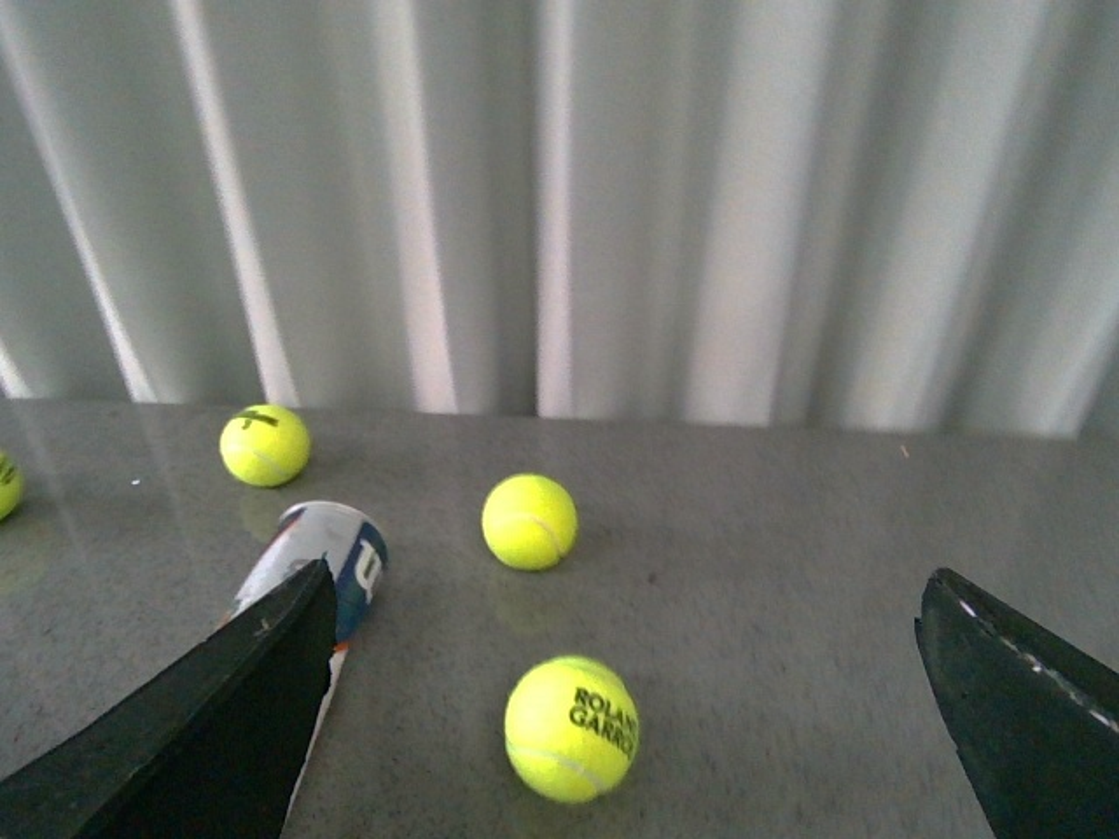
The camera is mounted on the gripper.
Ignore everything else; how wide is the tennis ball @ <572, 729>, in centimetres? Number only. 6.5
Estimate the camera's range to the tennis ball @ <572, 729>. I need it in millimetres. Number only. 324
